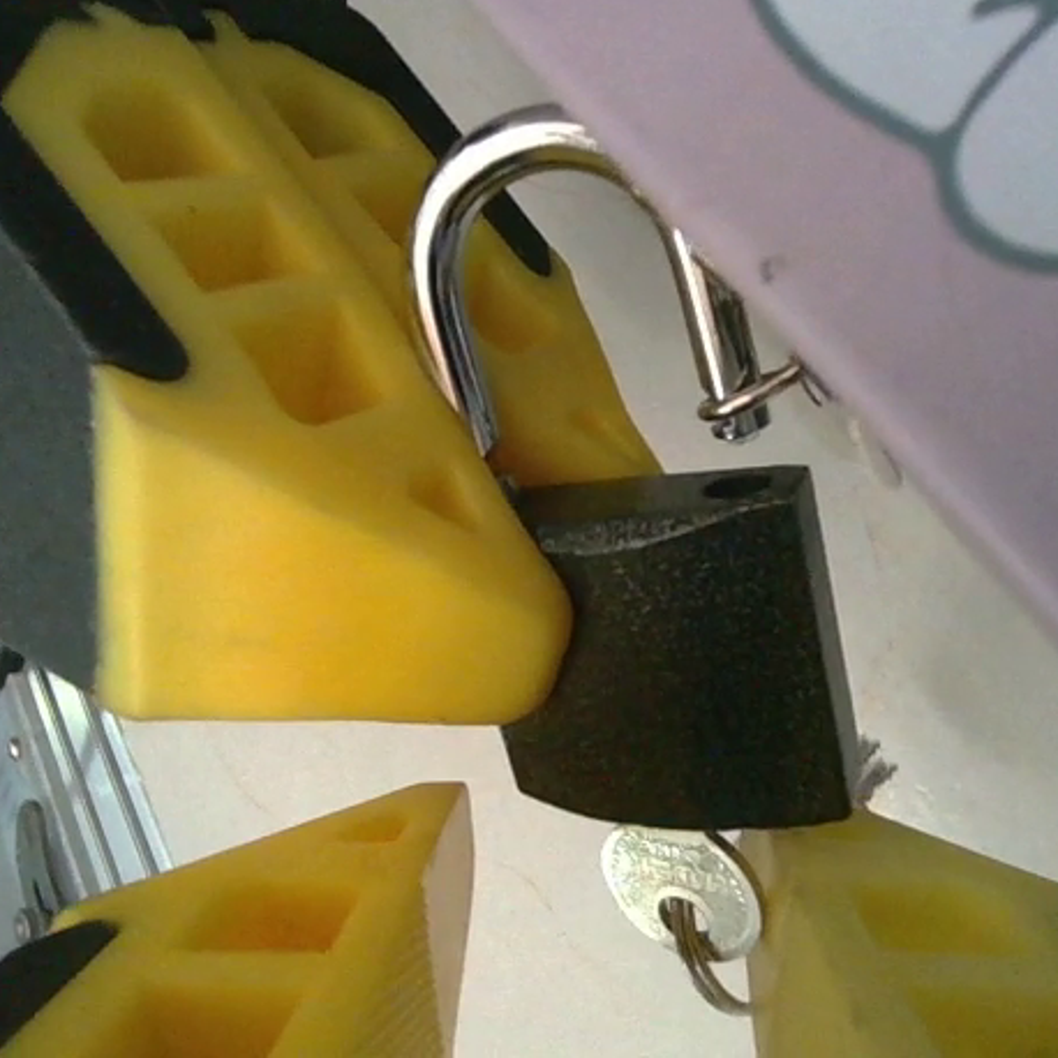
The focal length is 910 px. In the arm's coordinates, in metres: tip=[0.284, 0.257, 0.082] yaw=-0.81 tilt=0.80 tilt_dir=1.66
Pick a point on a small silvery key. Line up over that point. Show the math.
Small silvery key: at (668, 878)
Where the gripper would land: (860, 714)
Offset right in the picture: about 0.009 m (measured in the arm's xy plane; from this camera angle, the point appears left of the landing spot)
Offset up in the picture: about -0.002 m
Picture right, in the arm's axes = (cos(yaw), sin(yaw)) = (cos(-0.81), sin(-0.81)) = (0.689, -0.724)
Picture up, in the arm's axes = (-sin(yaw), cos(yaw)) = (0.724, 0.689)
Move = offset right * picture right + offset up * picture up = 0.009 * (0.689, -0.724) + (-0.002) * (0.724, 0.689) = (0.005, -0.008) m
Target = tip + move = (0.284, 0.257) + (0.005, -0.008) = (0.289, 0.249) m
Length of the move = sqrt(0.005^2 + (-0.008)^2) = 0.009 m
Lined up before moving (within 0.02 m)? 0.009 < 0.02, so yes
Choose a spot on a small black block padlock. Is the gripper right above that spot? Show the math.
Small black block padlock: at (687, 654)
Where the gripper would land: (860, 714)
Offset right in the picture: about 0.020 m (measured in the arm's xy plane; from this camera angle, the point appears left of the landing spot)
Offset up in the picture: about 0.022 m
Picture right, in the arm's axes = (cos(yaw), sin(yaw)) = (cos(-0.81), sin(-0.81)) = (0.689, -0.724)
Picture up, in the arm's axes = (-sin(yaw), cos(yaw)) = (0.724, 0.689)
Move = offset right * picture right + offset up * picture up = 0.020 * (0.689, -0.724) + 0.022 * (0.724, 0.689) = (0.030, 0.001) m
Target = tip + move = (0.284, 0.257) + (0.030, 0.001) = (0.314, 0.258) m
Length of the move = sqrt(0.030^2 + 0.001^2) = 0.030 m
Lined up (within 0.02 m)? 0.030 >= 0.02, so no
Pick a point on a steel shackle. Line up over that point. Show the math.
Steel shackle: at (437, 252)
Where the gripper would land: (860, 714)
Offset right in the picture: about 0.001 m
Offset up in the picture: about 0.054 m
Picture right, in the arm's axes = (cos(yaw), sin(yaw)) = (cos(-0.81), sin(-0.81)) = (0.689, -0.724)
Picture up, in the arm's axes = (-sin(yaw), cos(yaw)) = (0.724, 0.689)
Move = offset right * picture right + offset up * picture up = 0.001 * (0.689, -0.724) + 0.054 * (0.724, 0.689) = (0.040, 0.036) m
Target = tip + move = (0.284, 0.257) + (0.040, 0.036) = (0.324, 0.293) m
Length of the move = sqrt(0.040^2 + 0.036^2) = 0.054 m
Lined up before moving (within 0.02 m)? 0.054 >= 0.02, so no
